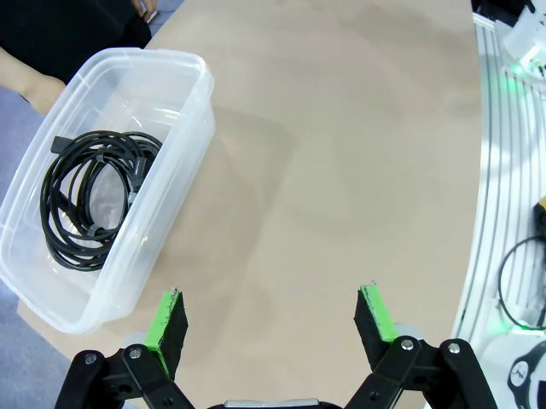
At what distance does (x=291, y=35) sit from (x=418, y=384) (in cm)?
51.8

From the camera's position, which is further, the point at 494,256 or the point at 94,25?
the point at 94,25

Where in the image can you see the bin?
(183, 163)

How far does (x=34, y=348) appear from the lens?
119.2 centimetres

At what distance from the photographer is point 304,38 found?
1.508 feet

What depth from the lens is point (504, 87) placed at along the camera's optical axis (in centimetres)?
57.1

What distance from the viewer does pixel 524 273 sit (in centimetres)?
44.4

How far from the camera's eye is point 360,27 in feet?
1.51

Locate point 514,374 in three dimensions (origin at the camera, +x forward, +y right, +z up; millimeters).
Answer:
(344, 406, -277)

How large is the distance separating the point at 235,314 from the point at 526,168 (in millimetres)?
654

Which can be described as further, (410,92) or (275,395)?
(410,92)

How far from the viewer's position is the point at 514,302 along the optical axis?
43.0cm

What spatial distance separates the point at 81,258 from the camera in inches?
12.44

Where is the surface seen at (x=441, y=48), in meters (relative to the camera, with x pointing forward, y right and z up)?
(0.438, 0.300, 0.287)

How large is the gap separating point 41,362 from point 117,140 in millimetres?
1617

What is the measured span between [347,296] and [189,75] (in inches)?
12.47

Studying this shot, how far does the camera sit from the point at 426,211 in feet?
1.17

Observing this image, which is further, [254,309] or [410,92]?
[410,92]
